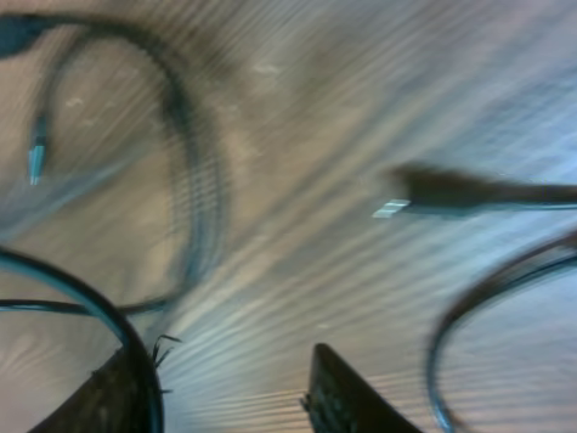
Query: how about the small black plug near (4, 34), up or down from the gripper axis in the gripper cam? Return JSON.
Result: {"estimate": "up"}
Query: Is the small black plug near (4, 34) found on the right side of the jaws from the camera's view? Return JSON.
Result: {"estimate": false}
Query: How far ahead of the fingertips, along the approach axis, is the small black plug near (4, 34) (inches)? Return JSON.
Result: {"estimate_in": 5.0}
